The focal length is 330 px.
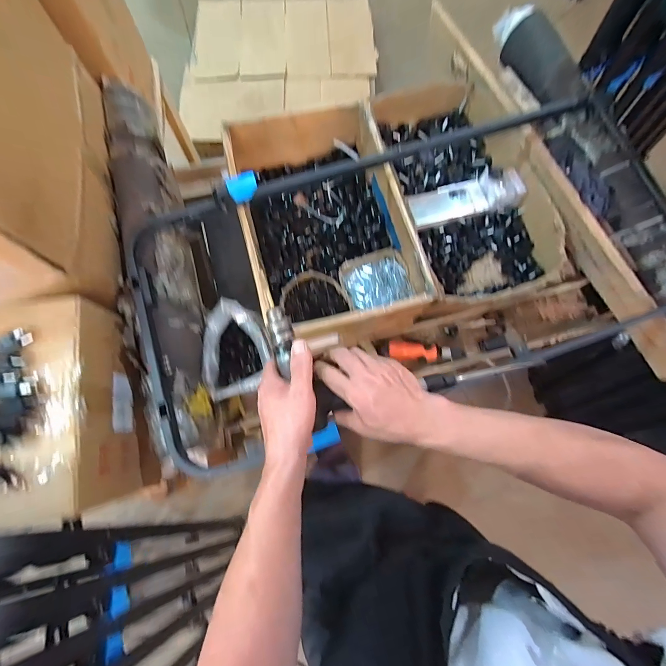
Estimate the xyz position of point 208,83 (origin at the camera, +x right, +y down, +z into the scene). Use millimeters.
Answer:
(-660, -1321, 1763)

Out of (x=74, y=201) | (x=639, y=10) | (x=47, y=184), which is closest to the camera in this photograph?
(x=47, y=184)

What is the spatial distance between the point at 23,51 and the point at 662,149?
202.9 cm

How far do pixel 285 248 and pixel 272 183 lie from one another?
0.544 ft

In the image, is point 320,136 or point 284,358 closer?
point 284,358

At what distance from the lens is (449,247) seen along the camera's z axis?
0.85 m

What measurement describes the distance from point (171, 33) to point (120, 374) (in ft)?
8.26

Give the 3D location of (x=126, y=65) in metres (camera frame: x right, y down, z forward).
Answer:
(-0.517, -0.671, 0.834)

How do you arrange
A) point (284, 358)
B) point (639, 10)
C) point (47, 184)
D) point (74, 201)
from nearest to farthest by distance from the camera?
point (284, 358), point (47, 184), point (74, 201), point (639, 10)

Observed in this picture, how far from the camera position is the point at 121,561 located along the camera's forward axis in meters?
0.56

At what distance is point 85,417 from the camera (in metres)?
0.52

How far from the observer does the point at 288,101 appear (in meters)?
1.75

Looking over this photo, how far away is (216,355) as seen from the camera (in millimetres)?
678

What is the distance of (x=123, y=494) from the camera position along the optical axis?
0.60m

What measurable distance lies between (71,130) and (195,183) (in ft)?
1.33

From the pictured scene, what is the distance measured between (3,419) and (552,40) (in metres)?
1.46

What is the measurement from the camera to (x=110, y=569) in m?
0.53

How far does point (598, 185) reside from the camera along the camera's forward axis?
77.4 centimetres

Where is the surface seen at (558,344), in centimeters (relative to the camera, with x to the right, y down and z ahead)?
(57.6, 3.0, 85.1)

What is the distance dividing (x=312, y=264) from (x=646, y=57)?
3.428ft

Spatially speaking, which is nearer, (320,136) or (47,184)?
(47,184)

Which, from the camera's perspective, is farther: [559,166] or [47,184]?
[559,166]

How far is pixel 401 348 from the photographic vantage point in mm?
818
